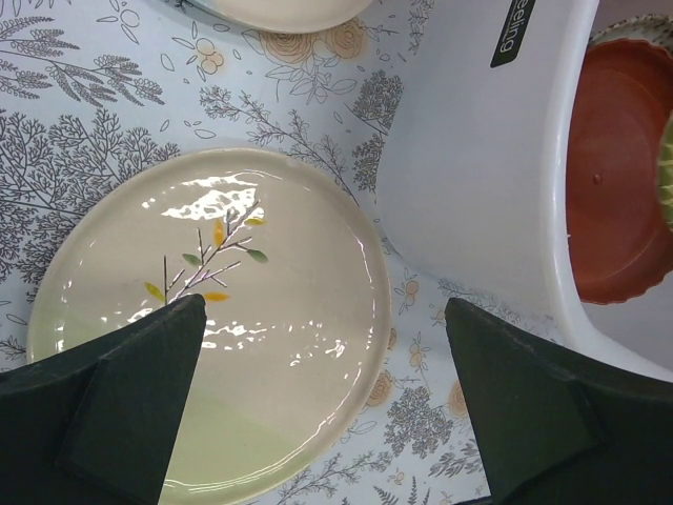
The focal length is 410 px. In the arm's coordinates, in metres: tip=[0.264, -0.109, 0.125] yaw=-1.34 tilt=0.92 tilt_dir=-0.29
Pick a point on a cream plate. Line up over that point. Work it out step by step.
Cream plate: pixel (248, 228)
Where the gripper would land: (228, 270)
Gap right in the picture ≈ 0.012 m
Gap up in the picture ≈ 0.023 m
Picture right, in the arm's axes = (cos(yaw), sin(yaw)) = (cos(-1.34), sin(-1.34)) = (0.229, -0.973)
Picture up, in the arm's axes = (-sin(yaw), cos(yaw)) = (0.973, 0.229)
Move = gap right · picture right + gap up · picture up = 0.012 · (0.229, -0.973) + 0.023 · (0.973, 0.229) = (0.025, -0.006) m
New position = tip + move = (0.264, -0.109) + (0.025, -0.006) = (0.289, -0.115) m
Length of the move = √(0.025² + (-0.006)²) = 0.026 m
Lined up before moving (within 0.02 m)? 0.026 ≥ 0.02, so no
